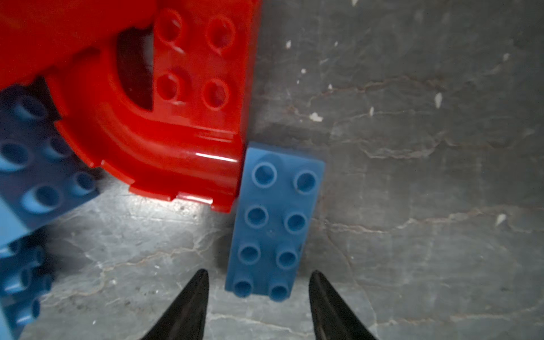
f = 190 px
**Trimming a strip off just one side edge, which side, left or right, would you crop to cut out the blue brick near (46, 184) but keep the blue lego near (282, 176)? Return JSON.**
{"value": "left"}

**Split the photo with one vertical cut so the blue lego near (282, 176) and the blue brick near (46, 184) land in different parts: is the blue brick near (46, 184) in the right or left part? Return JSON.**
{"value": "left"}

